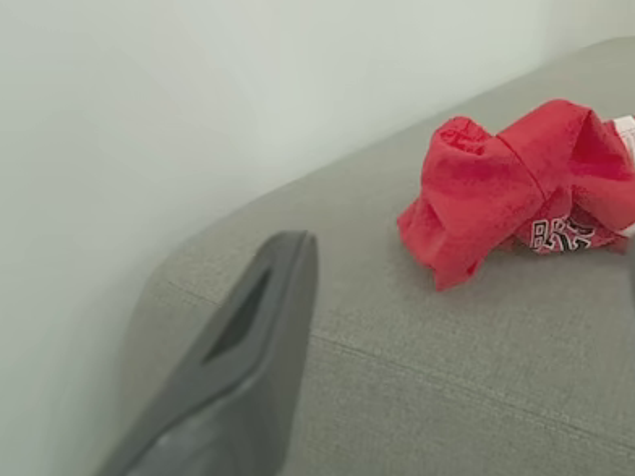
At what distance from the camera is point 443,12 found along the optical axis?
897 mm

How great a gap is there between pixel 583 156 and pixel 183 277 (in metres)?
0.291

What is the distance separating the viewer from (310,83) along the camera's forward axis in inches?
30.05

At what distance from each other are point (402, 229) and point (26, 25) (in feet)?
0.909

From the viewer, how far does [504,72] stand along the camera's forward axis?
105.2cm

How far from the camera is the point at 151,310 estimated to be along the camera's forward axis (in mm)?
603

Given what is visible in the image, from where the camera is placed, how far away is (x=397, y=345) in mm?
483

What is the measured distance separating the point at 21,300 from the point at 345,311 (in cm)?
24.0

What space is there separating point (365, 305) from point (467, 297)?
0.064m

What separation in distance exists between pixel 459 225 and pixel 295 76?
32.8 centimetres

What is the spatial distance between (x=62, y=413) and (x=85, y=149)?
20.5 centimetres

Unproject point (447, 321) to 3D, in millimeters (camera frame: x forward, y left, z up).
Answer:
(480, -78, -51)

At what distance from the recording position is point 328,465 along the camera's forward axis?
502 millimetres

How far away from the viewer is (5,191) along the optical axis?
1.879 ft

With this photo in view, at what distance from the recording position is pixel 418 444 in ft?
1.517

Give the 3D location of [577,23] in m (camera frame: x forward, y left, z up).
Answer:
(1.208, -0.412, 0.343)

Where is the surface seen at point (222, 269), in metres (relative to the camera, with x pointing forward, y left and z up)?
(0.567, 0.062, -0.021)

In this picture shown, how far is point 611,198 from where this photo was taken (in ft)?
1.506

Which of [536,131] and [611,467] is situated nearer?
[611,467]
